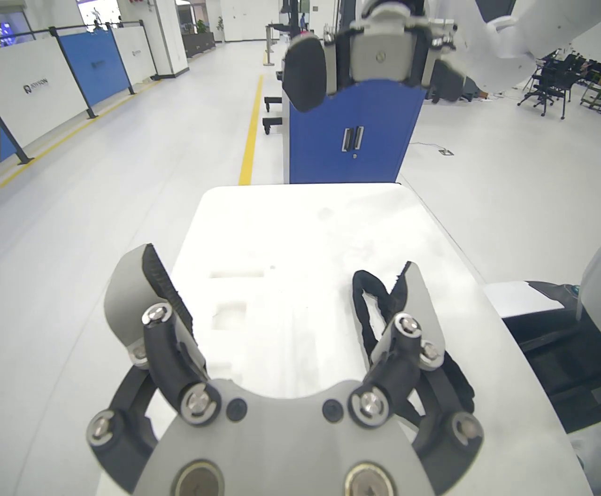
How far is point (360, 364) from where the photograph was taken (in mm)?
323

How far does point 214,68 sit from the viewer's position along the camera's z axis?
5426mm

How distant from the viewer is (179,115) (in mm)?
3017

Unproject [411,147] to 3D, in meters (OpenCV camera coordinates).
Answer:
(1.341, -1.136, 2.382)

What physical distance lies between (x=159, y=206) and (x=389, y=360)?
187.4 cm

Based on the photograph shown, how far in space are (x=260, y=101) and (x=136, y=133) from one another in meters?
1.833

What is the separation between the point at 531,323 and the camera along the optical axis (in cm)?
62.0

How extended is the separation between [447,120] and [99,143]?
14.619 ft

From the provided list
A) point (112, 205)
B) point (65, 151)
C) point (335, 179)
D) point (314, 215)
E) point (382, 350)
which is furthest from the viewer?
point (65, 151)

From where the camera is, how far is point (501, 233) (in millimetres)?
1470

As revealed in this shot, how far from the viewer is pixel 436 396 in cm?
6.9

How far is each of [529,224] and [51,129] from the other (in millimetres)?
4999

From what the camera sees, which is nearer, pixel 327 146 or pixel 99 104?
pixel 327 146

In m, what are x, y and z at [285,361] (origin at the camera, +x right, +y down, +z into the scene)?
(-0.003, 0.146, 0.297)

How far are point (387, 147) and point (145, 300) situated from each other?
51.80 inches

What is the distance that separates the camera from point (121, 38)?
3.517m

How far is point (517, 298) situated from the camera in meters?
0.674

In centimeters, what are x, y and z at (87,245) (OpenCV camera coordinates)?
(-126.4, -3.8, 135.9)

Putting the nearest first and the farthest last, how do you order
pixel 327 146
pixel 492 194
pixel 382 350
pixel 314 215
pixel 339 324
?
pixel 382 350, pixel 339 324, pixel 314 215, pixel 327 146, pixel 492 194

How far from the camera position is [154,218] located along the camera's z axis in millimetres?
1535

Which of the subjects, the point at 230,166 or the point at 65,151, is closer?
the point at 230,166

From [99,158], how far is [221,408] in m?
3.015
